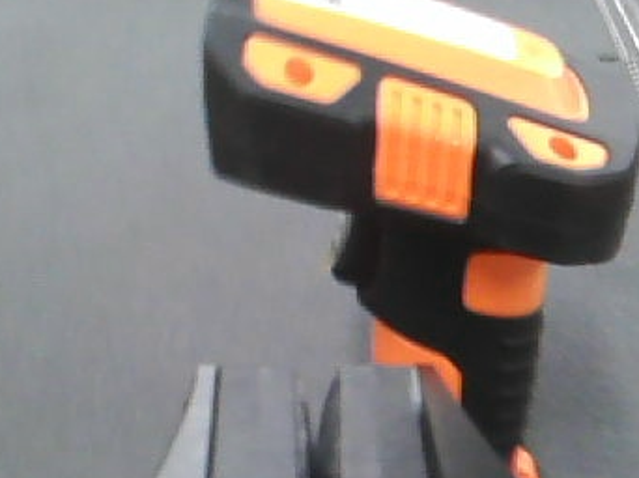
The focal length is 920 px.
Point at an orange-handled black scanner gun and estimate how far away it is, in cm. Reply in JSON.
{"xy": [475, 155], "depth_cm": 19.0}
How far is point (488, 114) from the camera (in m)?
0.194
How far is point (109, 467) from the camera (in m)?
0.325
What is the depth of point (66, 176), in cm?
49.0
